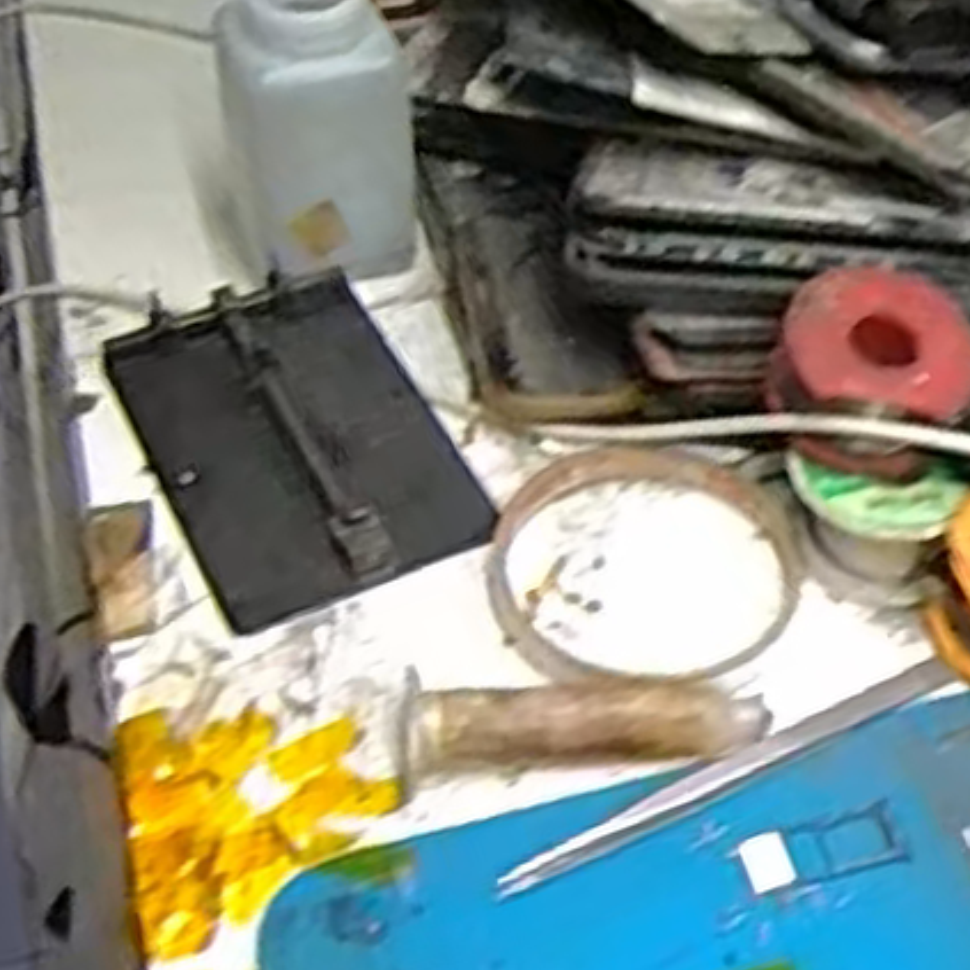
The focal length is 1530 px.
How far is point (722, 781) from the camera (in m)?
0.37
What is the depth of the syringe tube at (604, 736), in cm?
36.8
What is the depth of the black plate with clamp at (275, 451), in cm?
44.2
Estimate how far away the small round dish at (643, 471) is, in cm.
41.3
